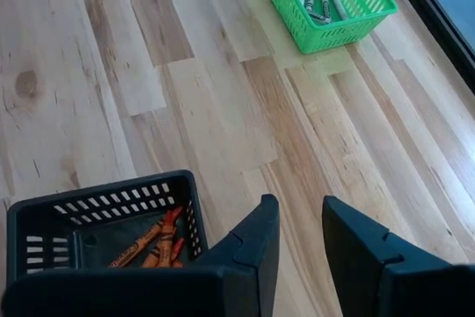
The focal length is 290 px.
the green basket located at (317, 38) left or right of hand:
Right
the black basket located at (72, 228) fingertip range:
203 mm
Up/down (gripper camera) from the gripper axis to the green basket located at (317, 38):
Up
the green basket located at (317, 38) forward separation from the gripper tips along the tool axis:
230 mm
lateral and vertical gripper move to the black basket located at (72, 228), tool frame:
169 mm left; 71 mm down
